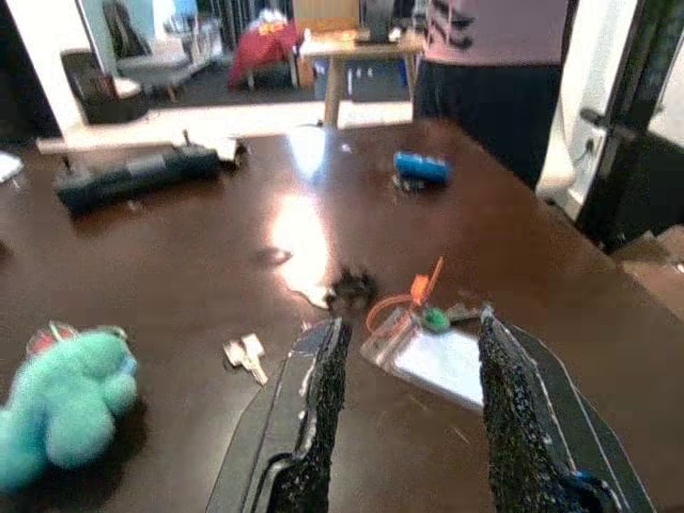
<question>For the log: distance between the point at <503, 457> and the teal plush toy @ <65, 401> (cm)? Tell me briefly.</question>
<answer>About 24.6 cm, straight-line.</answer>
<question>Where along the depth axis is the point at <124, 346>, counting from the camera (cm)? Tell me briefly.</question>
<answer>Close to 28.4 cm.</answer>
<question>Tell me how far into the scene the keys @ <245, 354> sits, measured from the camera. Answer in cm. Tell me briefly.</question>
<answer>The camera is 31.8 cm from the keys @ <245, 354>.</answer>
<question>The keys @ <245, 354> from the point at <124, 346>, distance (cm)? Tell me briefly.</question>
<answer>Just about 8.0 cm.</answer>
